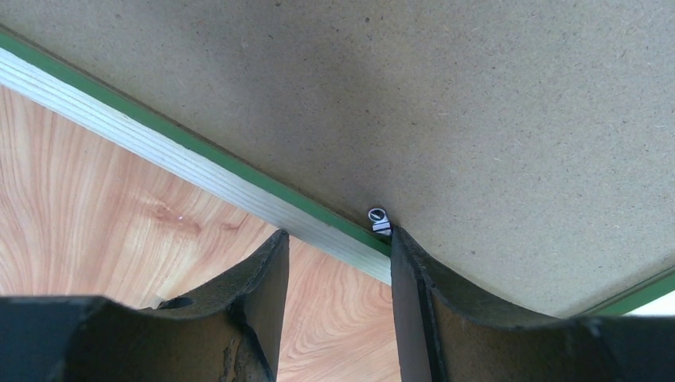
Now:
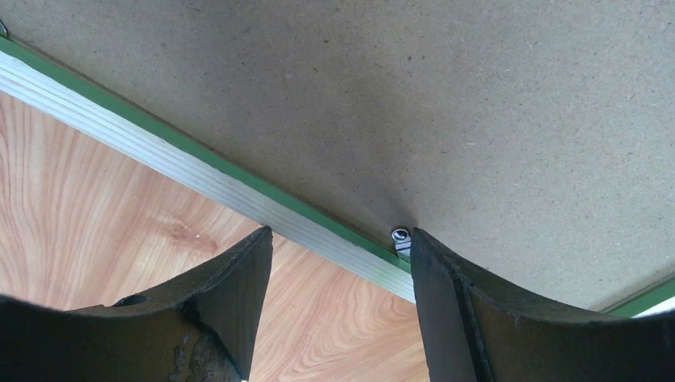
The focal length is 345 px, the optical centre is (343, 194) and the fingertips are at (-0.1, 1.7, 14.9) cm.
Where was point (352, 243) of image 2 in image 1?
[325, 224]
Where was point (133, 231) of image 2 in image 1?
[119, 213]
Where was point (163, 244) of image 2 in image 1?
[149, 226]
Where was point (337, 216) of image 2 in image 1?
[311, 194]
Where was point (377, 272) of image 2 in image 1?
[355, 255]
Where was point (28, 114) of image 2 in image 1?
[8, 95]
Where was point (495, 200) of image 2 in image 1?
[475, 177]
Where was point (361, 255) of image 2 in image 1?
[337, 237]
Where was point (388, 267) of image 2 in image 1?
[366, 249]
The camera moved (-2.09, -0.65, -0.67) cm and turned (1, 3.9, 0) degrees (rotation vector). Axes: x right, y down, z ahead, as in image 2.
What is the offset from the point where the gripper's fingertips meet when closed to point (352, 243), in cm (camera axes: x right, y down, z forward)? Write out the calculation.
Match in image 1: (325, 224)
Lens distortion: small
Without the rotation = (325, 224) rotated by (-1, -3.9, 0) degrees = (301, 230)
Disparity in x = 301 - 352 = -51 px
Pixels from centre = 301 - 343 = -42 px
Depth = (focal length * move right - pixels from centre * move ahead) / disparity = (345 * (-2.09) - (-42) * (-0.67)) / (-51) = (-721.05 - 28.14) / (-51) = -749.19 / (-51) = 14.7 cm
Right of the camera = (x - centre x) * depth / focal length = (352 - 343) * 14.7 / 345 = 0.4 cm
Down from the camera = (y - centre y) * depth / focal length = (243 - 194) * 14.7 / 345 = 2.1 cm
From the fingertips = (right, down, depth) - fingertips = (0.4, 2.1, 14.7) - (-0.1, 1.7, 14.9) = (0.5, 0.4, -0.2) cm
Between the fingers? yes
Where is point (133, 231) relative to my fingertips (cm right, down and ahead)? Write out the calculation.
Match in image 1: (119, 213)
Lens distortion: small
Without the rotation = (119, 213) rotated by (-1, -3.9, 0) degrees = (84, 220)
Disparity in x = 84 - 133 = -49 px
Pixels from centre = 84 - 343 = -259 px
Depth = (focal length * move right - pixels from centre * move ahead) / disparity = (345 * (-2.09) - (-259) * (-0.67)) / (-49) = (-721.05 - 173.53) / (-49) = -894.58 / (-49) = 18.3 cm
Right of the camera ~ -11.3 cm
Down from the camera ~ 2.0 cm
From the fingertips = (right, down, depth) - fingertips = (-11.3, 2.0, 18.3) - (-0.1, 1.7, 14.9) = (-11.2, 0.3, 3.4) cm
Between the fingers? no
